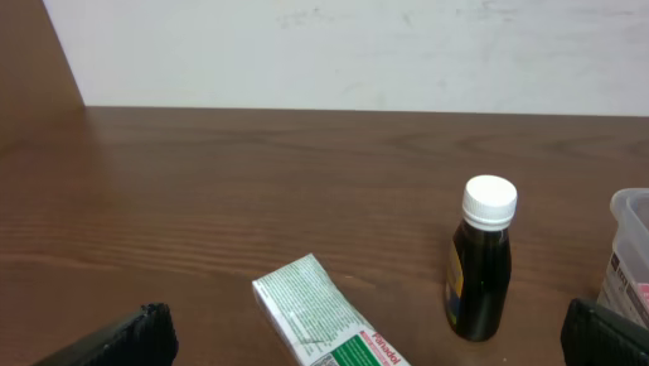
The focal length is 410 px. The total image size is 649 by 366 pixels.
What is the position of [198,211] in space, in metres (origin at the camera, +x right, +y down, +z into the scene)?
(-0.126, 0.029, 0.428)

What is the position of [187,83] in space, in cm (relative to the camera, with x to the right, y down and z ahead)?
(-21.0, -15.3, 64.6)

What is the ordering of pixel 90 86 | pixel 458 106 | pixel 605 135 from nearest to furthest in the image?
pixel 605 135, pixel 458 106, pixel 90 86

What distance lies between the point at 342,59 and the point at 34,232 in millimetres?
407

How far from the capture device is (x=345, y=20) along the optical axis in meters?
0.541

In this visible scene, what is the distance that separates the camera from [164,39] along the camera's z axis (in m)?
0.613

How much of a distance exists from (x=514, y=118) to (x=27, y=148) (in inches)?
26.47

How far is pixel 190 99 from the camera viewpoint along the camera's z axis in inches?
25.97

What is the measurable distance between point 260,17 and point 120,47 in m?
0.232

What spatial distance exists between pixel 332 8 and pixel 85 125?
0.410 meters

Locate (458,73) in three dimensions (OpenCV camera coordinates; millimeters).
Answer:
(185, -150, 548)

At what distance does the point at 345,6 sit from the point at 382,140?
7.15 inches

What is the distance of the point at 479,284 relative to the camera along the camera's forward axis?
0.792 feet

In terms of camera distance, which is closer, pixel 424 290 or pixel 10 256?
pixel 424 290

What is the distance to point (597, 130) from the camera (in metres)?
0.505

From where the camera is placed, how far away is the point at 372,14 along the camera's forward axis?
20.84 inches

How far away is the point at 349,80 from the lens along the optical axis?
23.11 inches

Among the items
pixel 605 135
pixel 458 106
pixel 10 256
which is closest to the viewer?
pixel 10 256

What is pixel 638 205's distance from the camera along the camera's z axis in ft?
0.757

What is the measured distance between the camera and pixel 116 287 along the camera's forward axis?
345 mm

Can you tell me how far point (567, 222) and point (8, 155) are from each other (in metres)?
0.679

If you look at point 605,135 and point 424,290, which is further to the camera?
point 605,135

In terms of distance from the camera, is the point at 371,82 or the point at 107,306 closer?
the point at 107,306
